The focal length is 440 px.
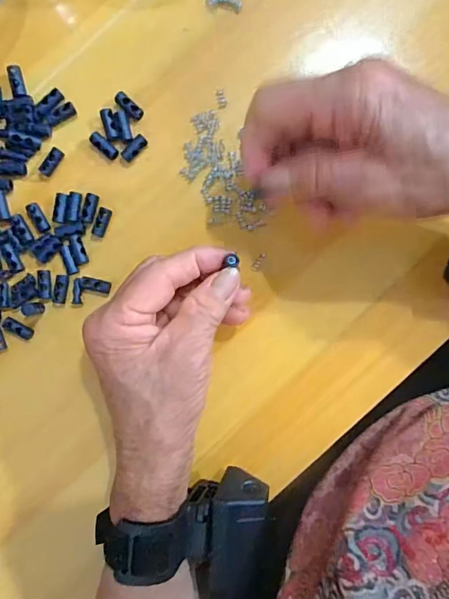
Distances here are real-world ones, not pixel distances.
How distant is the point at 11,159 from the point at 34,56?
65 millimetres

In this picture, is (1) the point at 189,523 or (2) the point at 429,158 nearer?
(2) the point at 429,158

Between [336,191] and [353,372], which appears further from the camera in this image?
[353,372]

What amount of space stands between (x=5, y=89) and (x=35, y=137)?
0.110 feet

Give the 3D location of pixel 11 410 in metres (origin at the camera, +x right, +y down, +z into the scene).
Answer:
(-0.145, 0.076, 0.298)

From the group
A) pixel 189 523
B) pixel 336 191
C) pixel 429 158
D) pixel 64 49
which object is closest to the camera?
pixel 429 158

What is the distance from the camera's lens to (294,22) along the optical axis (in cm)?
28.3

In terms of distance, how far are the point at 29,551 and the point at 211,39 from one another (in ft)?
1.17

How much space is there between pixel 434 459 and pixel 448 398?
0.176 ft

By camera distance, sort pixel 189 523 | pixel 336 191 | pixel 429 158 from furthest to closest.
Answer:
1. pixel 189 523
2. pixel 336 191
3. pixel 429 158

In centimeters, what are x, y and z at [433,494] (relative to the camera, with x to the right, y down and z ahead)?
(12.0, 11.2, 24.2)

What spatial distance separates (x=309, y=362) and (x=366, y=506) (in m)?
0.10

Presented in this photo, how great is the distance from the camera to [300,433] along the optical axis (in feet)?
0.95

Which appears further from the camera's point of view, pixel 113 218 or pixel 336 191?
pixel 113 218

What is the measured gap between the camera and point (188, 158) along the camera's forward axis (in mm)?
282

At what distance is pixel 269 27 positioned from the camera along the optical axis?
0.28 meters

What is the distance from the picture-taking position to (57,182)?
0.918 ft

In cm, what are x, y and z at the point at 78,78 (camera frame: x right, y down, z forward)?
(-9.0, -13.7, 27.9)

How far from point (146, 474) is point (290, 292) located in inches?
5.63

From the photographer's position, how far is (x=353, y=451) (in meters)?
0.30

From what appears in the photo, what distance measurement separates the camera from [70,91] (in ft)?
0.92

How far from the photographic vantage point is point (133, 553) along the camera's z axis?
9.09 inches

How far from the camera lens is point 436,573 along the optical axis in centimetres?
21.7
